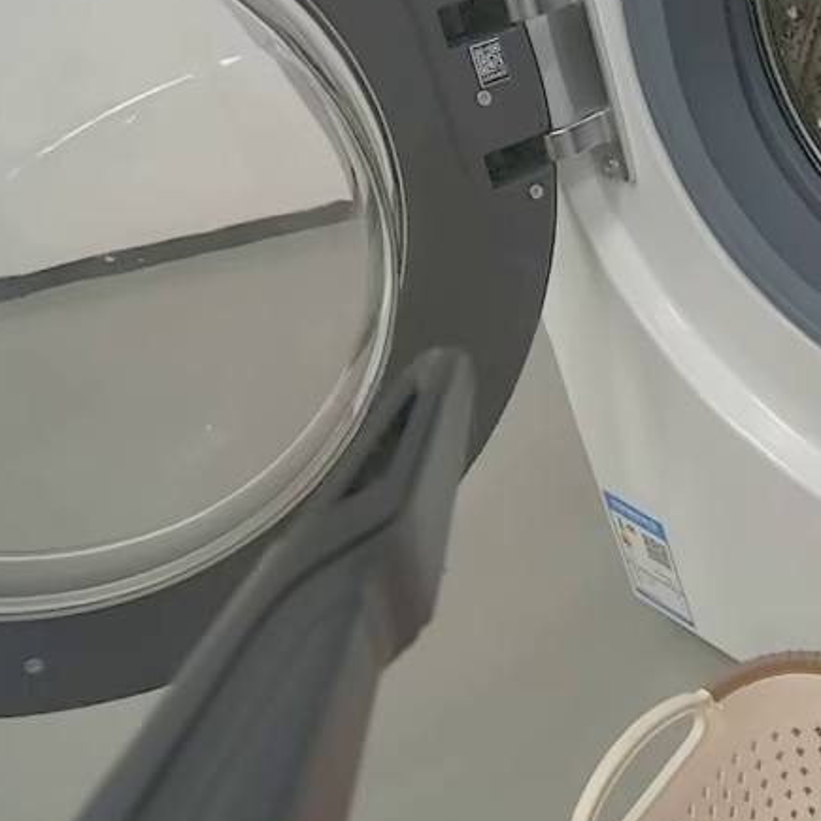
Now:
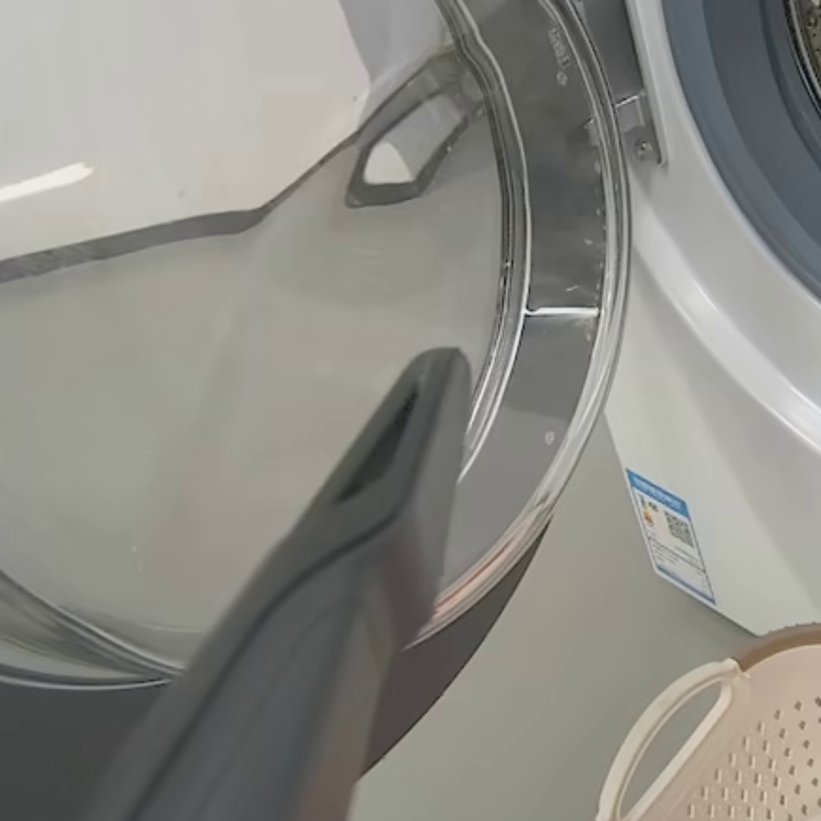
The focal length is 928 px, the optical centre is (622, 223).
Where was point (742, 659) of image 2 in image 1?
[716, 690]
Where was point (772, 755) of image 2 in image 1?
[748, 789]
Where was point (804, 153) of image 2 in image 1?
[775, 170]
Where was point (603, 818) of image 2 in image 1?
out of view
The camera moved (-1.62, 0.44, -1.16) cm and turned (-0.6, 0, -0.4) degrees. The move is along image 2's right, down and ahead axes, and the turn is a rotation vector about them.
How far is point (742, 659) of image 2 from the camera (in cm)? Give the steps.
Same point in image 1: (716, 690)
Lens distortion: small
With the camera's turn undone = (716, 690) rotated by (0.6, 0, 0.4) degrees = (712, 679)
Parallax in x = 712 − 742 = -30 px
Pixels from centre = 712 − 622 = 90 px
Depth = (focal length × move right − pixels from centre × move ahead) ÷ parallax = (928 × (-1.62) − 90 × (-1.16)) ÷ (-30) = (-1503.36 − (-104.4)) ÷ (-30) = -1398.96 ÷ (-30) = 46.6 cm
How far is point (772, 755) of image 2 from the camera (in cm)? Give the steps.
Same point in image 1: (748, 789)
Lens distortion: small
With the camera's turn undone = (748, 789) rotated by (0.6, 0, 0.4) degrees = (743, 777)
Parallax in x = 743 − 772 = -29 px
Pixels from centre = 743 − 622 = 121 px
Depth = (focal length × move right − pixels from centre × move ahead) ÷ parallax = (928 × (-1.62) − 121 × (-1.16)) ÷ (-29) = (-1503.36 − (-140.36)) ÷ (-29) = -1363 ÷ (-29) = 47.0 cm
